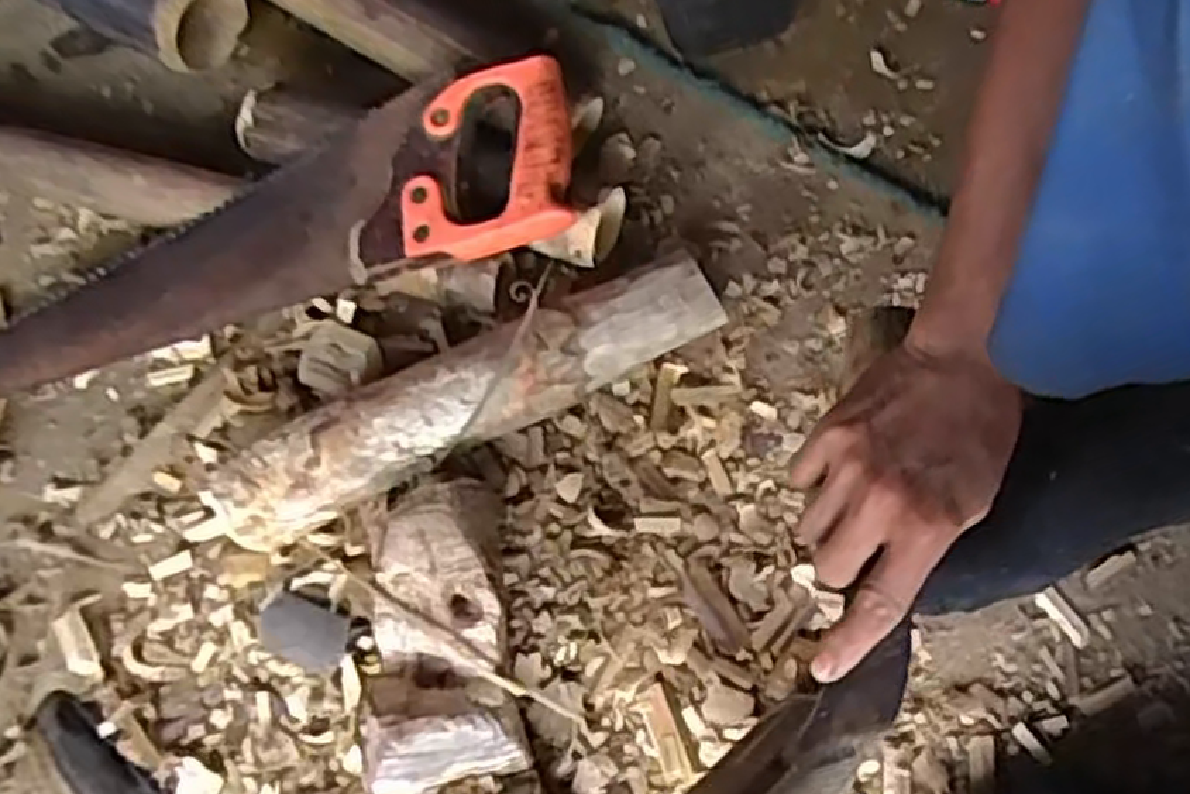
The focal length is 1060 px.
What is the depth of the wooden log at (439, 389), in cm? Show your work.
Opposite edges: (217, 519), (707, 281)
Actual size ≈ 33.3 cm
Size in pixels = sqrt((707 - 217)^2 + (519 - 281)^2) = 545 px
Distance from the camera = focal length * actual size / size in pixels = 1060 * 33.3 / 545 = 64.8 cm
